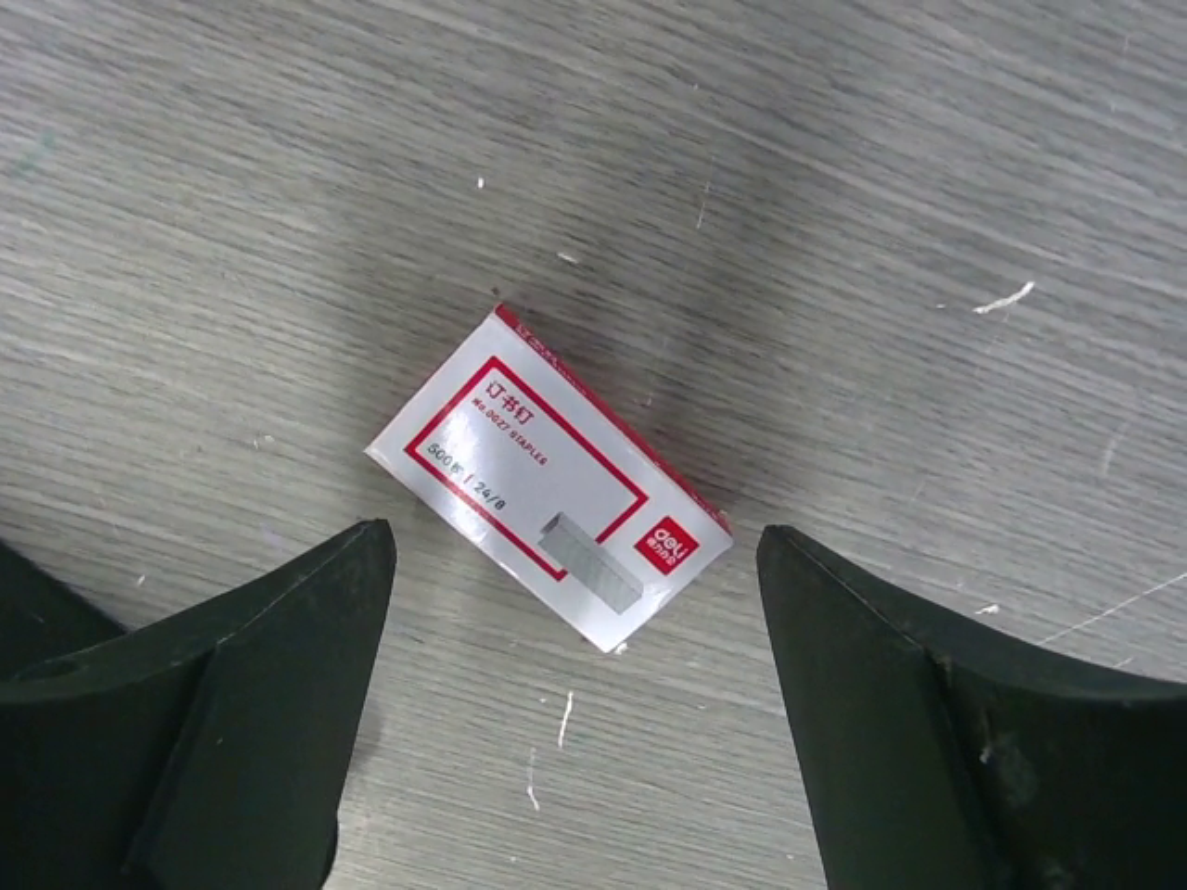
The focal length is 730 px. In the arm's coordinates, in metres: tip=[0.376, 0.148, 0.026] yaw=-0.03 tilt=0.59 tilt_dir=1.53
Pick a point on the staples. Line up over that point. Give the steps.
Staples: pixel (548, 479)
Going straight down, the gripper lands at: (573, 536)
Offset right in the image ≈ -0.004 m
Offset up in the image ≈ 0.013 m
Image right, in the arm's axes = (cos(yaw), sin(yaw)) = (cos(-0.03), sin(-0.03)) = (1.000, -0.030)
Image up, in the arm's axes = (-sin(yaw), cos(yaw)) = (0.030, 1.000)
Move = offset right * image right + offset up * image up = -0.004 * (1.000, -0.030) + 0.013 * (0.030, 1.000) = (-0.004, 0.013) m
Goal = tip + move = (0.376, 0.148) + (-0.004, 0.013) = (0.372, 0.161) m
Distance to move = sqrt((-0.004)^2 + 0.013^2) = 0.014 m
Lined up to begin with (within 0.02 m)? 0.014 < 0.02, so yes
